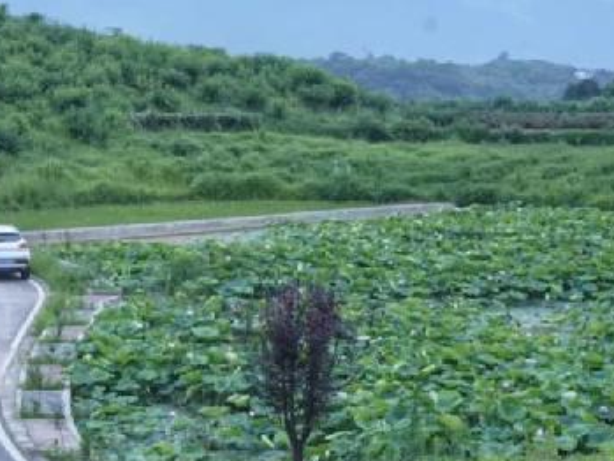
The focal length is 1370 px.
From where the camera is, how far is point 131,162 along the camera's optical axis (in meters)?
59.2

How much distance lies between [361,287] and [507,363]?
1054 cm

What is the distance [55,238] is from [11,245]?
7.82 meters

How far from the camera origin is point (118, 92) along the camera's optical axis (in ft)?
240

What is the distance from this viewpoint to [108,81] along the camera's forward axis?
7447 cm

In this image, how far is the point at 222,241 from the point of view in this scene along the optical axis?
4278 cm

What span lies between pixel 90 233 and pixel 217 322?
17.9 metres

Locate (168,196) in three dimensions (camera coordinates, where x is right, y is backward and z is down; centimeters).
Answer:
(-564, -5554, -139)

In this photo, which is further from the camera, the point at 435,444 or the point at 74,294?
the point at 74,294

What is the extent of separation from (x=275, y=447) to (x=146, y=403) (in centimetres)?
428

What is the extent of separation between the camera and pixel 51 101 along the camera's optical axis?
67800 mm

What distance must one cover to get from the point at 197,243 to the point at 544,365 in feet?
64.0

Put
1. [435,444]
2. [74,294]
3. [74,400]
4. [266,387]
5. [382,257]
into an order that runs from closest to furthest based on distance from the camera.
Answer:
1. [266,387]
2. [435,444]
3. [74,400]
4. [74,294]
5. [382,257]

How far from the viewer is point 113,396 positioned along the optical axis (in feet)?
74.3

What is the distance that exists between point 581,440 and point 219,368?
738 centimetres

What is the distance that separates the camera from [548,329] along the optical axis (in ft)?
98.9

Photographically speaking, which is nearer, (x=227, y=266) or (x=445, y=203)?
(x=227, y=266)

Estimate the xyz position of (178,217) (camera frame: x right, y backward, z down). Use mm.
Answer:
(-4742, -50578, -485)

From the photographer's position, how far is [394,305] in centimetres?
3125

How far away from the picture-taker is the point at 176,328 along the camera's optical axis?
93.8 ft

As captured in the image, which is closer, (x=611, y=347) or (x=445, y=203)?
(x=611, y=347)

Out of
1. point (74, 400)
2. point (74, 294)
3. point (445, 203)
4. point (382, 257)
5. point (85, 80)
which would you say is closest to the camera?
point (74, 400)

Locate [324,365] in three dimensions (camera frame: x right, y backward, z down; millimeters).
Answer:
(184, -14689, 1430)
